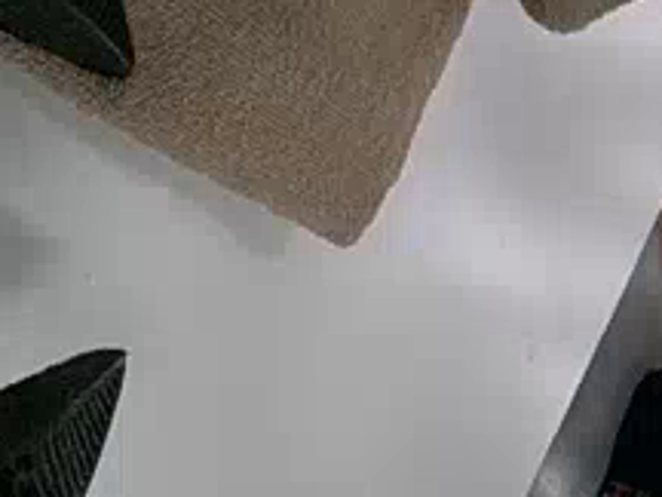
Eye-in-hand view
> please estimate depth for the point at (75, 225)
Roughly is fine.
0.21 m
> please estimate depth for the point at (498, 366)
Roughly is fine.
0.49 m
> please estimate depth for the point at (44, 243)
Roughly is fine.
0.21 m
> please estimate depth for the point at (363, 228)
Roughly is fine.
0.31 m
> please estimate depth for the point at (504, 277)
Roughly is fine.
0.46 m
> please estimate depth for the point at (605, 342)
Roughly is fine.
3.65 m
